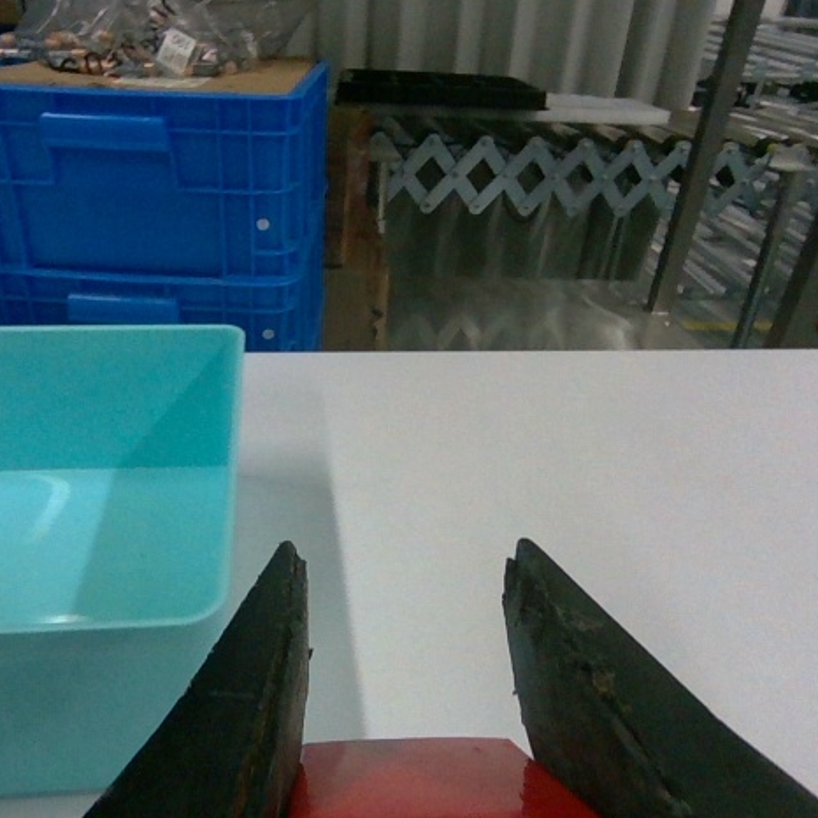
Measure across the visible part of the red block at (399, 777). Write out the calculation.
Physical span ≈ 2.8 cm
Edge pixels: (299, 777), (552, 777)
Span in the image = 552 − 299 = 253 px
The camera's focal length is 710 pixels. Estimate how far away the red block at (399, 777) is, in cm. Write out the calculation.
Distance = focal length × physical span ÷ span in the image = 710 × 2.8 ÷ 253 = 7.9 cm
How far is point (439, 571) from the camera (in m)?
0.394
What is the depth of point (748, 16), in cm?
113.7
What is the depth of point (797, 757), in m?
0.307
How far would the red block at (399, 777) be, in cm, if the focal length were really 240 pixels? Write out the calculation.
Distance = focal length × physical span ÷ span in the image = 240 × 2.8 ÷ 253 = 2.7 cm
